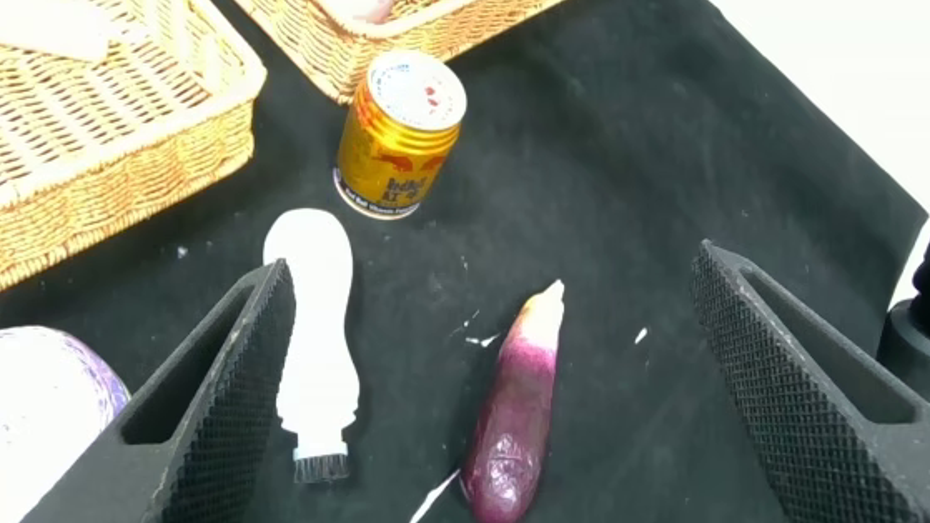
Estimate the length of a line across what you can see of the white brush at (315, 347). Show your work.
Real span ≈ 14.9 cm
Endpoints: (303, 208), (328, 480)
Span in pixels = √((328 - 303)² + (480 - 208)²) = 273 px
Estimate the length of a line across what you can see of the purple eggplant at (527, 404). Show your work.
Real span ≈ 3.6 cm
Endpoints: (489, 393), (551, 411)
Span in pixels = √((551 - 489)² + (411 - 393)²) = 65 px
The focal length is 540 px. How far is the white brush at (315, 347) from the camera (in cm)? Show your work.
Distance from the camera = focal length × real span / span in pixels = 540 × 14.9 / 273 = 29.5 cm
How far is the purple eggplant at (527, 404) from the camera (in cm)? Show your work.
Distance from the camera = focal length × real span / span in pixels = 540 × 3.6 / 65 = 29.9 cm
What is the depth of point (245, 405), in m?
0.093
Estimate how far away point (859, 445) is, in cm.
7.6
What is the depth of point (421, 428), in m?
0.303
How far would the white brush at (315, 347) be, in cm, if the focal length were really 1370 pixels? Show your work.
Distance from the camera = focal length × real span / span in pixels = 1370 × 14.9 / 273 = 74.8 cm
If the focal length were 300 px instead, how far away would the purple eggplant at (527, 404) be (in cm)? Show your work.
Distance from the camera = focal length × real span / span in pixels = 300 × 3.6 / 65 = 16.6 cm
